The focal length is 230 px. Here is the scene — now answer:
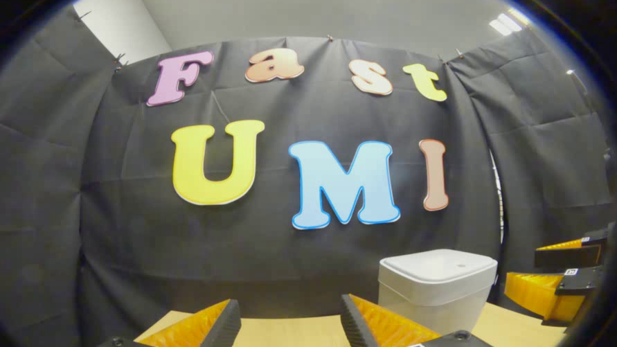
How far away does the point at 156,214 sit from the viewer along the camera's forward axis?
2.123ft

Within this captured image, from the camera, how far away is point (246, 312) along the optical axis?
1.986 ft

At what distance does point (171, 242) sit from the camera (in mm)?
629

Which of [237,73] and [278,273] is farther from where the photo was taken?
[237,73]

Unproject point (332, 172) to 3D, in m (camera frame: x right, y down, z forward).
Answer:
(0.082, -0.004, 0.768)

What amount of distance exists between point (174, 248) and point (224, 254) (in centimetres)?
18.9

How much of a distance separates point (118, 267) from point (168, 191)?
1.434 feet

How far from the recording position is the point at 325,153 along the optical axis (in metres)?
0.78

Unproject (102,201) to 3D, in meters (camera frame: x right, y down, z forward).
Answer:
(-0.846, 0.093, 0.612)

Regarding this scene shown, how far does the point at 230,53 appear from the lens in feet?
2.90

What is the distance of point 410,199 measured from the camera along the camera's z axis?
78.8 cm

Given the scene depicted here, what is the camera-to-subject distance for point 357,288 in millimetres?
686

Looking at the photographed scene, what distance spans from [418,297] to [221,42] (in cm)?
134.7

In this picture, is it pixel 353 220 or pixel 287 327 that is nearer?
pixel 287 327

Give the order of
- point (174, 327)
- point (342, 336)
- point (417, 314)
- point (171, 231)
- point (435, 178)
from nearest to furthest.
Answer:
point (174, 327) → point (417, 314) → point (342, 336) → point (171, 231) → point (435, 178)

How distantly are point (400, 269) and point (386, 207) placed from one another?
0.39 metres

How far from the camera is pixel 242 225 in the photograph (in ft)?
2.25
